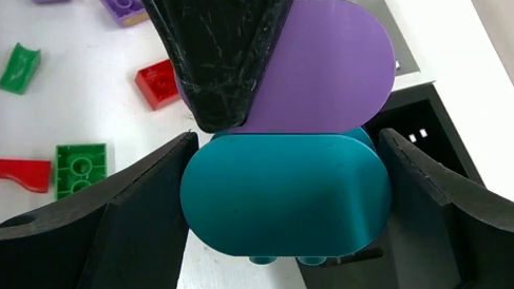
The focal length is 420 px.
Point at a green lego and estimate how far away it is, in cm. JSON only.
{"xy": [23, 60], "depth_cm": 30.6}
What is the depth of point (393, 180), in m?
0.124
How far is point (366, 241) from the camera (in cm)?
12.0
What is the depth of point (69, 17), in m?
0.349
